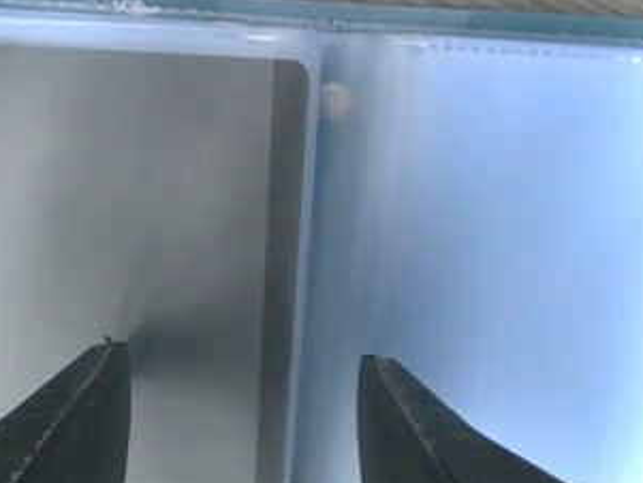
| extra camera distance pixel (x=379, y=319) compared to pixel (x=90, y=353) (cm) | 2 |
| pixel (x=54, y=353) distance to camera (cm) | 16 |
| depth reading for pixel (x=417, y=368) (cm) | 16 |
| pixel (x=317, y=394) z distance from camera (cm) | 16 |
